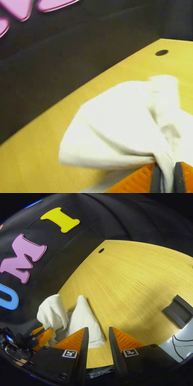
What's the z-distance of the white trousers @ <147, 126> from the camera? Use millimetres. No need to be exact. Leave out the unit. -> 131
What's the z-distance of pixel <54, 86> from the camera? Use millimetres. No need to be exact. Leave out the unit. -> 518
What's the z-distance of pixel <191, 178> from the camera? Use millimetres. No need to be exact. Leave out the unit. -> 85
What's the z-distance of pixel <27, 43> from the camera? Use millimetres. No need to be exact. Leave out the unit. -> 429
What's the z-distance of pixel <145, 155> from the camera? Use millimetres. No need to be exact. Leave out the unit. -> 119
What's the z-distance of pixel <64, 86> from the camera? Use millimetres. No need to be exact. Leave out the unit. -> 533
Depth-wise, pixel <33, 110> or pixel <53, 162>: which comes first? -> pixel <53, 162>
